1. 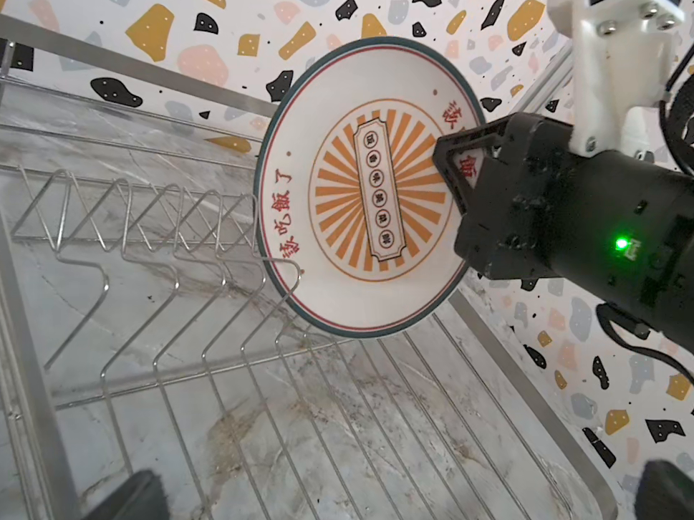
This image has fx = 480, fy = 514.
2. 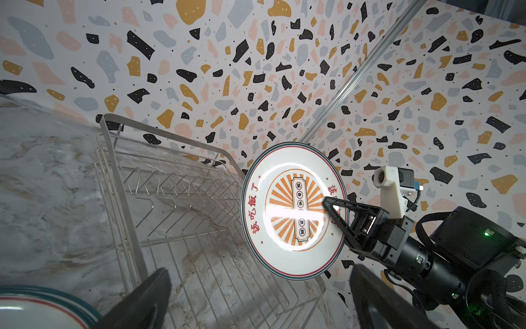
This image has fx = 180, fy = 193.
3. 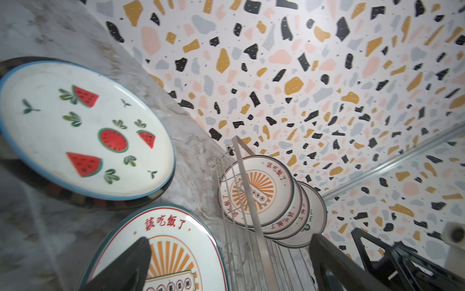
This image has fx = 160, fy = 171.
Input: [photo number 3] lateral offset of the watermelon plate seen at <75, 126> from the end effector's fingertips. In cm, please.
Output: Left: 19 cm.
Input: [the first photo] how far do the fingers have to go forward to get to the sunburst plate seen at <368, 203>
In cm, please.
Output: 23 cm.
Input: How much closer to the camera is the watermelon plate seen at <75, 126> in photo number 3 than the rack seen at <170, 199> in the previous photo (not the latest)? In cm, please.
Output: 21 cm.
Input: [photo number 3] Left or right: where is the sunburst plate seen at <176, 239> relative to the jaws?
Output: Left.
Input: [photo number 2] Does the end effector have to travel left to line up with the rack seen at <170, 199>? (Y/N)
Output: Y.
